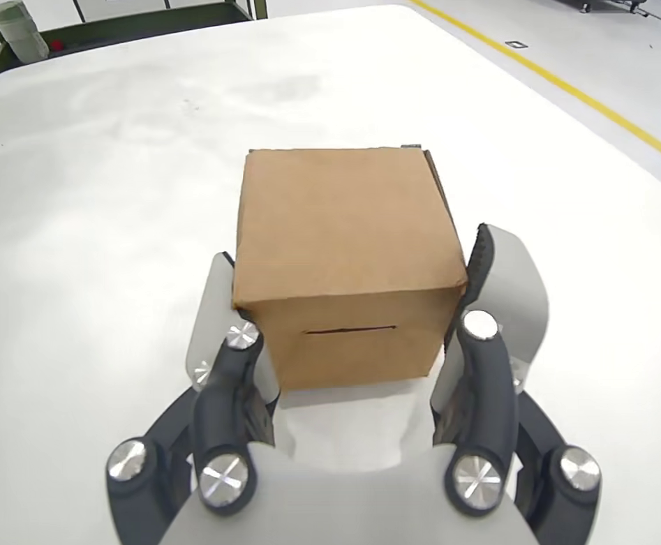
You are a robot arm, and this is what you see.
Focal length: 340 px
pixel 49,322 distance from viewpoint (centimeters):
20.6
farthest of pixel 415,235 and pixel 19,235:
pixel 19,235
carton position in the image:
345,244
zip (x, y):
Not in this picture
